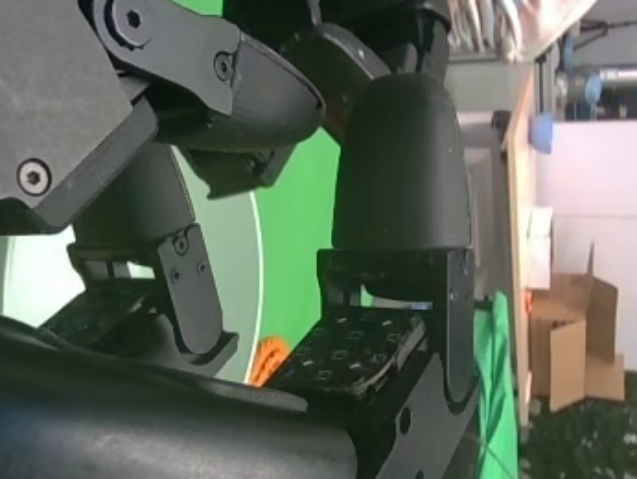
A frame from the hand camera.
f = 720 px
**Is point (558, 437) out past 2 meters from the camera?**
Yes.

